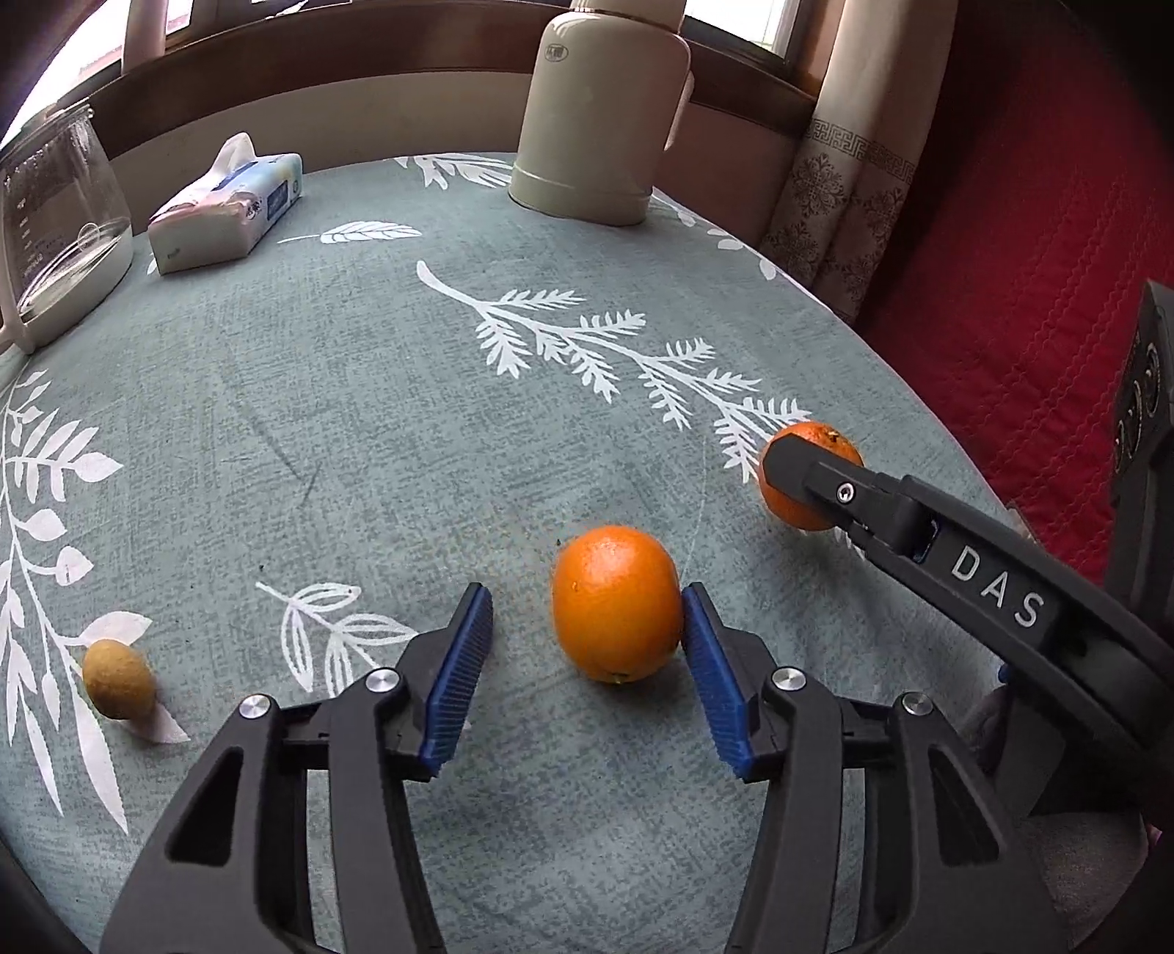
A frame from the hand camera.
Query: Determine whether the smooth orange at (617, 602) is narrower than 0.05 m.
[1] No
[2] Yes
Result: [2]
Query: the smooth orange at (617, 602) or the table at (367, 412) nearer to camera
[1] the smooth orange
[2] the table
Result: [1]
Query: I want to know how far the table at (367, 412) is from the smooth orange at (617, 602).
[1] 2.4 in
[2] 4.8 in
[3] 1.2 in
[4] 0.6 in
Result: [2]
